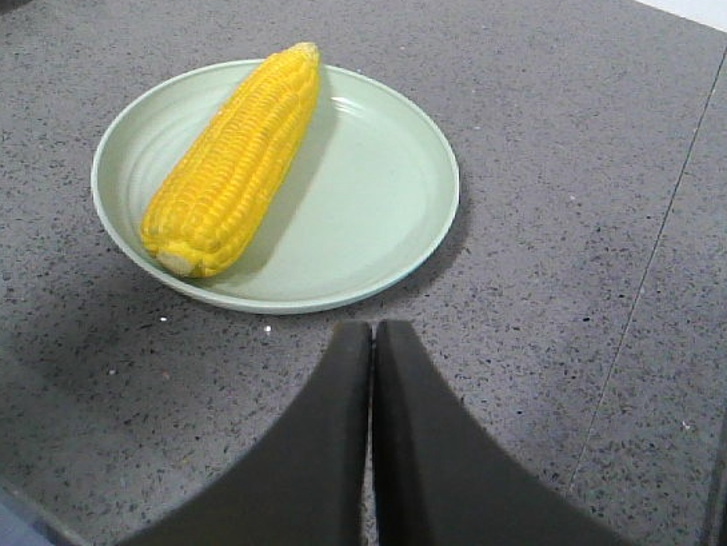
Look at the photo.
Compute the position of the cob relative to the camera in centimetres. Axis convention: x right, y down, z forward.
-7.9, 0.2, 30.6

